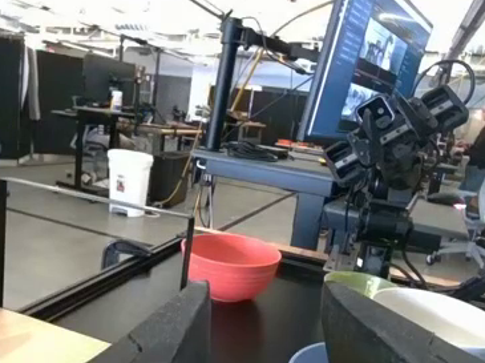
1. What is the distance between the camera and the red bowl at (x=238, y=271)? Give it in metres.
0.582 m.
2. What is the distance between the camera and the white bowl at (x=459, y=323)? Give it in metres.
0.531 m.
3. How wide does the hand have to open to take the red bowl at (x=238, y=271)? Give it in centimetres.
11.9 cm.
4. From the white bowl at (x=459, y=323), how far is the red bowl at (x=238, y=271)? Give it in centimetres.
28.4 cm.
